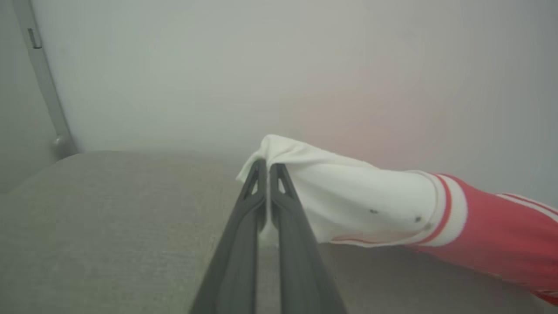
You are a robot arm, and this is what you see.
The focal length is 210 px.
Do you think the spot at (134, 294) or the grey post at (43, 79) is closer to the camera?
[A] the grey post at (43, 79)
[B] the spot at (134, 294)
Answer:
[B] the spot at (134, 294)
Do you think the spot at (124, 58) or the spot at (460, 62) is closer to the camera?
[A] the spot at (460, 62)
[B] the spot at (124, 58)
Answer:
[A] the spot at (460, 62)
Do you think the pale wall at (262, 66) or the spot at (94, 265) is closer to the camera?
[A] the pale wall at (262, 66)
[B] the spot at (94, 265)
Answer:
[B] the spot at (94, 265)
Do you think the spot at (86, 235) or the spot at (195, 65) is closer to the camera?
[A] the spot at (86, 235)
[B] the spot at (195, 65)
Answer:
[A] the spot at (86, 235)
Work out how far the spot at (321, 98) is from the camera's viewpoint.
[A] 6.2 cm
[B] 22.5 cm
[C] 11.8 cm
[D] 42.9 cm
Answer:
[D] 42.9 cm
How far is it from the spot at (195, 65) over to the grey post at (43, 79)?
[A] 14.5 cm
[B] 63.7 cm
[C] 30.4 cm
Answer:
[C] 30.4 cm
